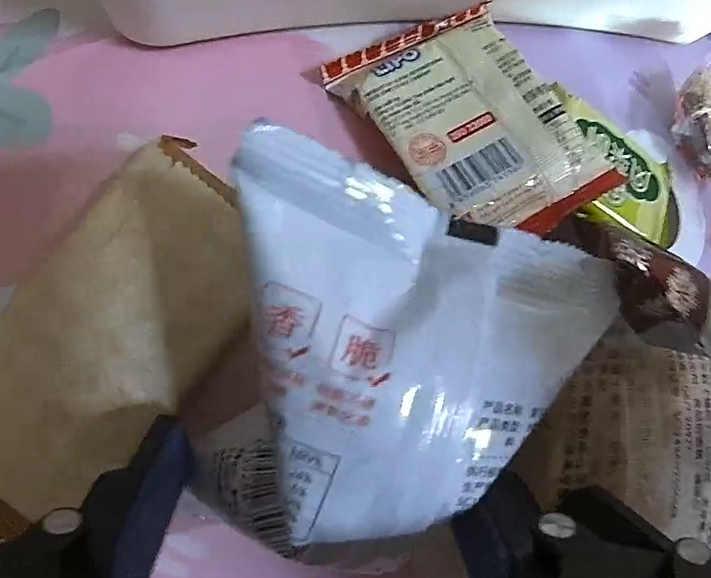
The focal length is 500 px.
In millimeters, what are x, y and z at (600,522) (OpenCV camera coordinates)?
(61, 55, 100)

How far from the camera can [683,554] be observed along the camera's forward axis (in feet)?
0.224

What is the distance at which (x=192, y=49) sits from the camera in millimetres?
148

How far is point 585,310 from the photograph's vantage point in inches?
4.05

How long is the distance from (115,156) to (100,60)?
3.9cm

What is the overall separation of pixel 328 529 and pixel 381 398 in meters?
0.026

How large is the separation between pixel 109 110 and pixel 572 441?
16.7 centimetres

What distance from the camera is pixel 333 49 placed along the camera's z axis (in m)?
0.160

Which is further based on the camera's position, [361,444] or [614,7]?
[614,7]

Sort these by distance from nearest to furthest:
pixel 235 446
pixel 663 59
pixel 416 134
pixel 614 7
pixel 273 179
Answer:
pixel 273 179 < pixel 235 446 < pixel 416 134 < pixel 614 7 < pixel 663 59

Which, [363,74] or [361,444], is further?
[363,74]

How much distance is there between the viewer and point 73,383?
0.114 meters

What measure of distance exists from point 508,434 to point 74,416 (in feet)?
0.350

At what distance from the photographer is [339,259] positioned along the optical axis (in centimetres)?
8.4

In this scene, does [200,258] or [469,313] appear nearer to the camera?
[469,313]

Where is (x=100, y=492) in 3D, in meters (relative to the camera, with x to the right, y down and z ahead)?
(-0.047, 0.038, 0.078)

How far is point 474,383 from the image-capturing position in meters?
0.087

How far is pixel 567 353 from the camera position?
9.8 cm

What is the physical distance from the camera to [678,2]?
16.1cm

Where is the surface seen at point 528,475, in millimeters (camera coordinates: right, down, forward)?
(45, 47, 115)

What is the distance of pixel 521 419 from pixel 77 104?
0.515ft

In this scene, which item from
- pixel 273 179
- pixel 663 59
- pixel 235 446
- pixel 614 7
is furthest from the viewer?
pixel 663 59

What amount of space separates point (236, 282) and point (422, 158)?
0.216 feet
